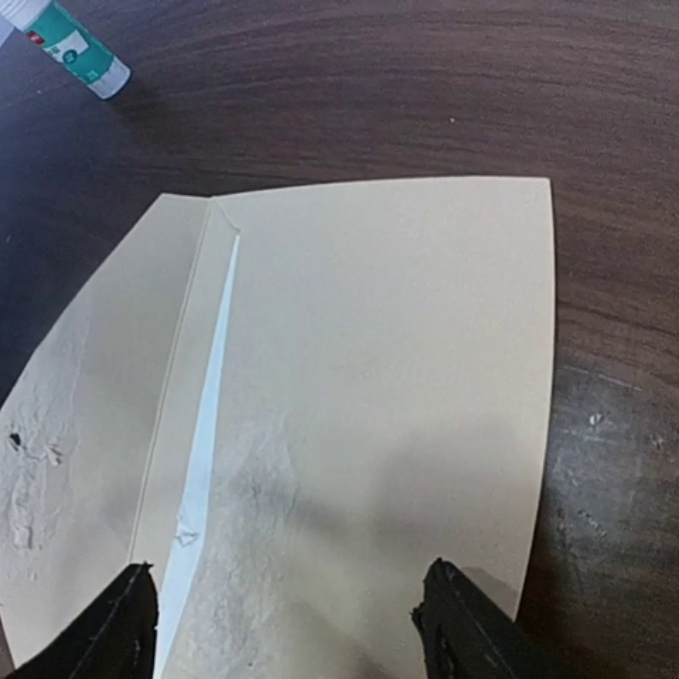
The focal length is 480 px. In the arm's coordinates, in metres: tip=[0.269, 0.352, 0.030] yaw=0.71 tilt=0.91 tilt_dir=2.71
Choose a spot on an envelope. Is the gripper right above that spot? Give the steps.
Envelope: pixel (285, 406)
Going straight down, the gripper lands at: (323, 583)
Error right in the image ≈ -0.009 m
Error up in the image ≈ 0.046 m
Image right, in the arm's axes = (cos(yaw), sin(yaw)) = (cos(0.71), sin(0.71)) = (0.758, 0.652)
Image up, in the arm's axes = (-sin(yaw), cos(yaw)) = (-0.652, 0.758)
Move = error right × image right + error up × image up = -0.009 × (0.758, 0.652) + 0.046 × (-0.652, 0.758) = (-0.037, 0.029) m
Goal = tip + move = (0.269, 0.352) + (-0.037, 0.029) = (0.232, 0.381) m
Distance to move = √((-0.037)² + 0.029²) = 0.047 m
Lined up (within 0.02 m)? 0.047 ≥ 0.02, so no
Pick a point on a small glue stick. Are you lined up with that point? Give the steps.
Small glue stick: pixel (43, 20)
Going straight down, the gripper lands at: (323, 583)
Error right in the image ≈ -0.105 m
Error up in the image ≈ 0.232 m
Image right, in the arm's axes = (cos(yaw), sin(yaw)) = (cos(0.71), sin(0.71)) = (0.758, 0.652)
Image up, in the arm's axes = (-sin(yaw), cos(yaw)) = (-0.652, 0.758)
Move = error right × image right + error up × image up = -0.105 × (0.758, 0.652) + 0.232 × (-0.652, 0.758) = (-0.231, 0.107) m
Goal = tip + move = (0.269, 0.352) + (-0.231, 0.107) = (0.038, 0.459) m
Distance to move = √((-0.231)² + 0.107²) = 0.255 m
Lined up (within 0.02 m)? 0.255 ≥ 0.02, so no
